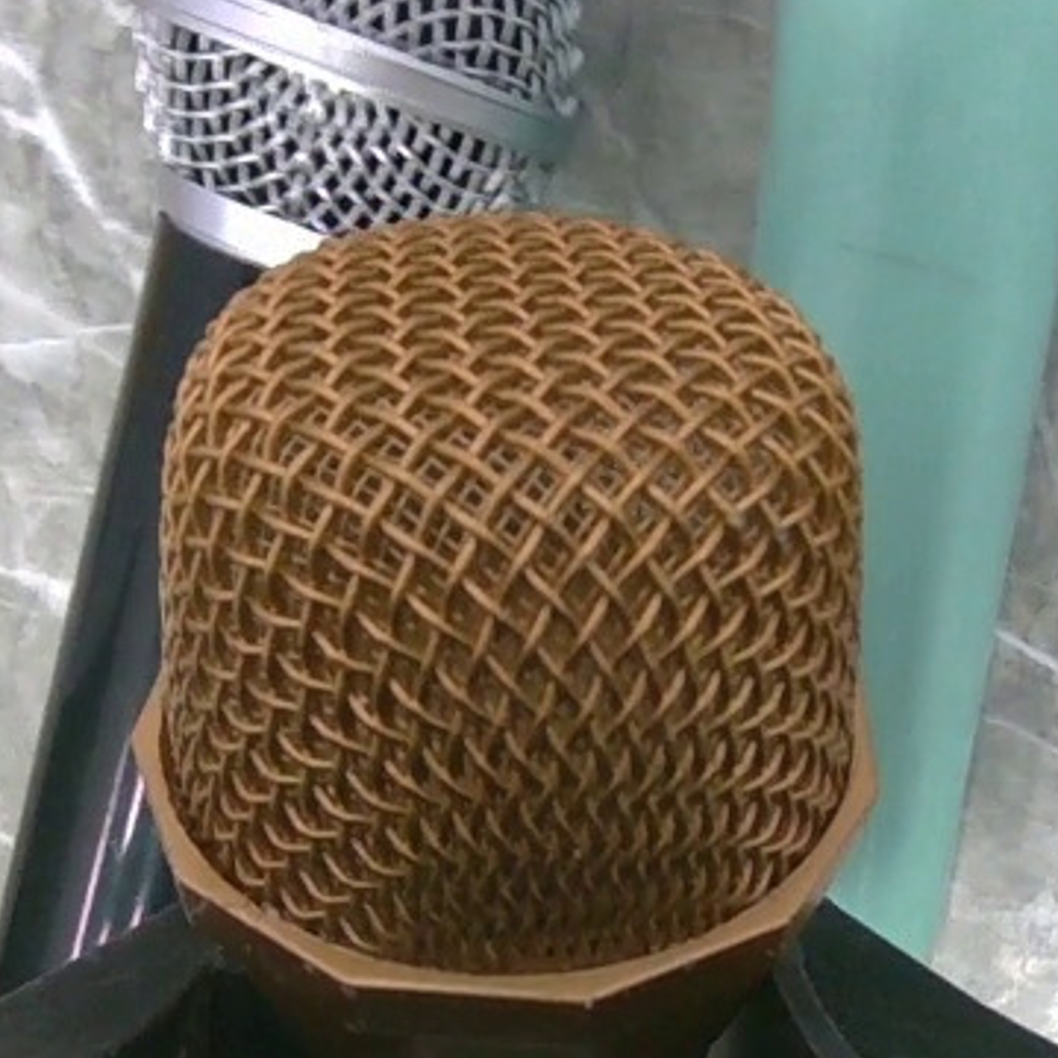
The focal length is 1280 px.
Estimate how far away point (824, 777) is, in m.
0.082
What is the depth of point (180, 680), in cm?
8.2
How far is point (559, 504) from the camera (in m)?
0.067
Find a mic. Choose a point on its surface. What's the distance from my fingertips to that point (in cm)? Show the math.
Where the fingertips would meet: at (532, 819), depth ≈ 14.9 cm
Mic: at (501, 736), depth ≈ 7.2 cm
Ahead = object depth - fingertip depth = 7.2 - 14.9 = -7.7 cm
Right of the fingertips ≈ 0.1 cm
Down from the fingertips ≈ -1.4 cm
Total distance = √(ahead² + right² + down²) = √((-7.7)² + 0.1² + (-1.4)²) = 7.8 cm
